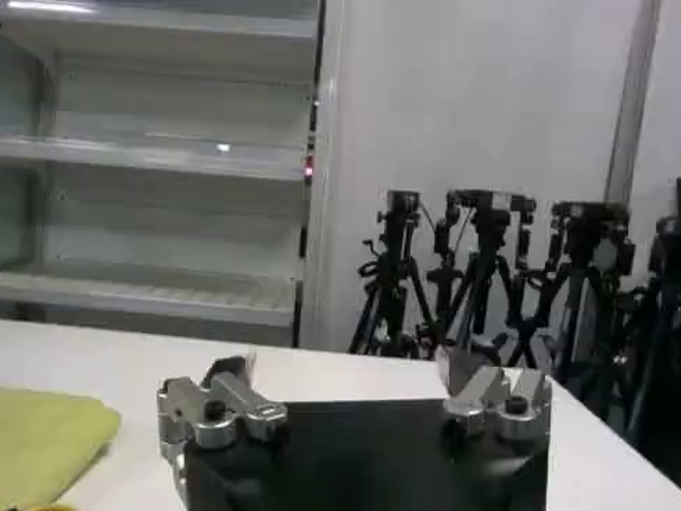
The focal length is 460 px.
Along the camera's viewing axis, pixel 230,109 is 1.52 m out.
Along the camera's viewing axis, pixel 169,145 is 1.52 m out.
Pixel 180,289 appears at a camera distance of 1.28 m.
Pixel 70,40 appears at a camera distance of 1.34 m.
